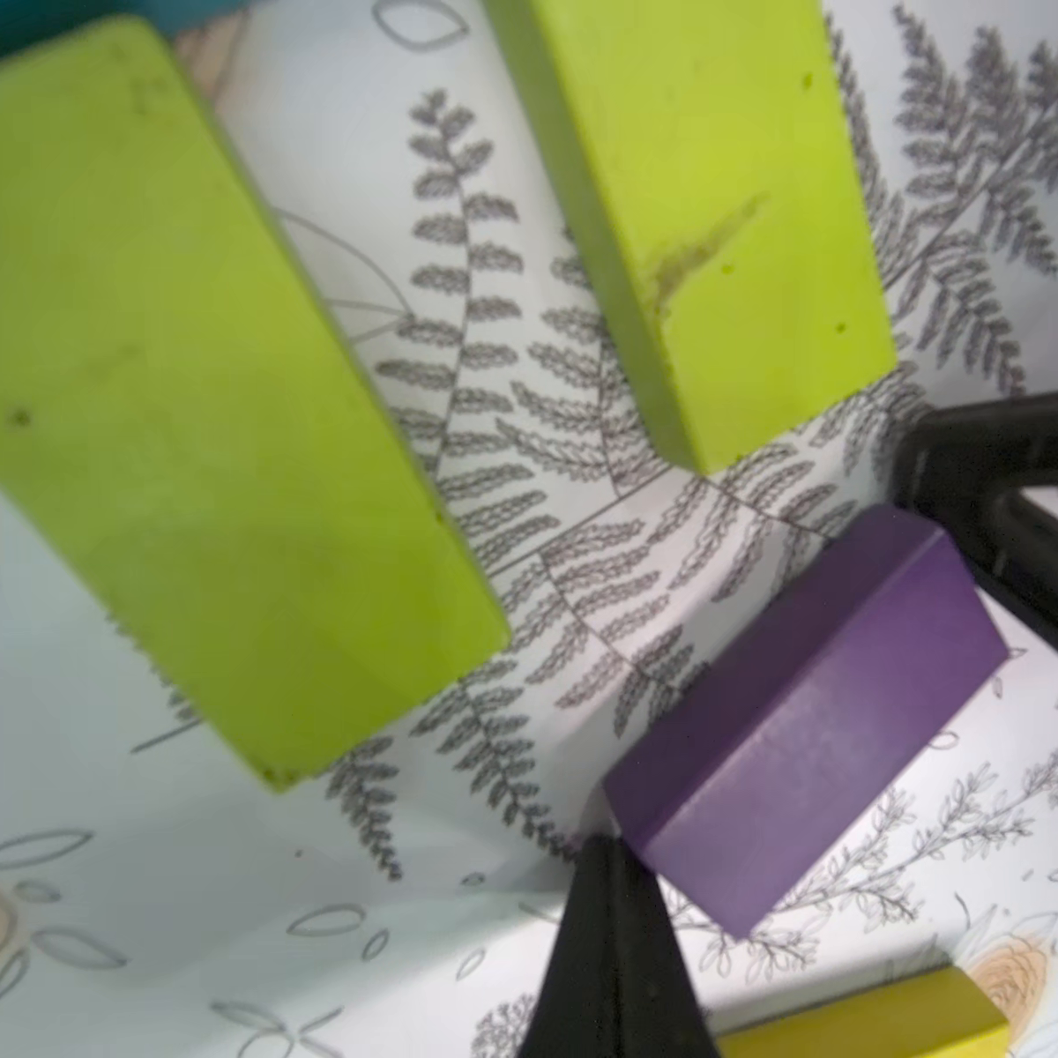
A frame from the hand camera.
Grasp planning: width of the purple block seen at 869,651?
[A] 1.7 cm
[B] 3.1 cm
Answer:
[B]
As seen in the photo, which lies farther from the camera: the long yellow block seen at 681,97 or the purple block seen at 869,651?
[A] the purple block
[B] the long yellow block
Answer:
[A]
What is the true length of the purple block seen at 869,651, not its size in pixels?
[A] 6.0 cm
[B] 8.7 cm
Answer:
[A]
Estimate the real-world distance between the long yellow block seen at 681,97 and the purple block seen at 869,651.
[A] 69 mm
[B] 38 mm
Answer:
[A]
